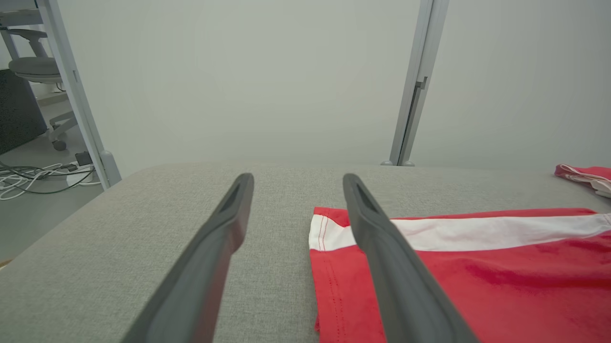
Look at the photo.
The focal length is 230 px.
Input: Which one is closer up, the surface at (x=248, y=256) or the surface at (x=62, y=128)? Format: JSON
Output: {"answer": "surface at (x=248, y=256)"}
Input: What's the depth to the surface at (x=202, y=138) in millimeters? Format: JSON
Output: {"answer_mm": 769}
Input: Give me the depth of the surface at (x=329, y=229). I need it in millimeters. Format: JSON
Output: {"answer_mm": 261}
